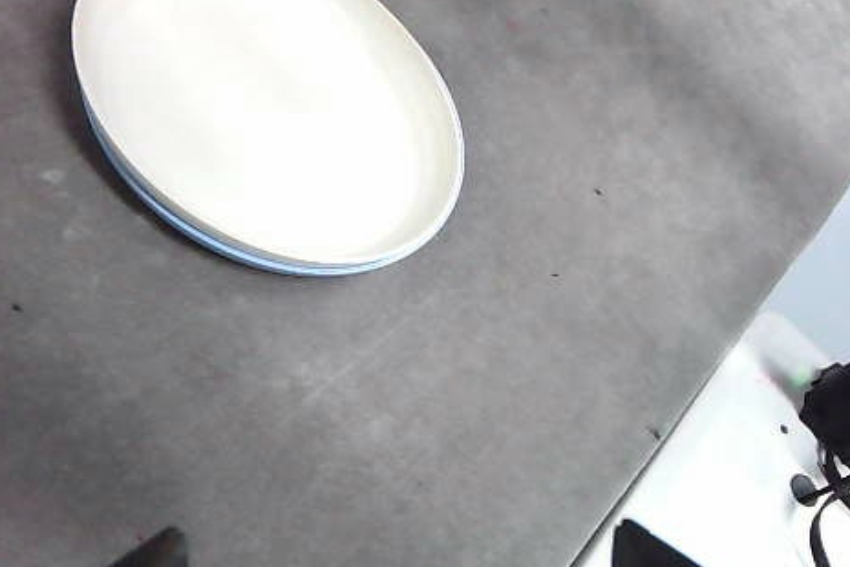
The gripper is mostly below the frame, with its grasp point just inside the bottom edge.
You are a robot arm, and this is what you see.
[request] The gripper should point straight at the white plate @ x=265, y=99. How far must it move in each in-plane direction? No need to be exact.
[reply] It needs 7 cm left and 4 cm up.
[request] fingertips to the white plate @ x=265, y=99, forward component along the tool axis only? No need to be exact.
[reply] Approx. 36 cm.
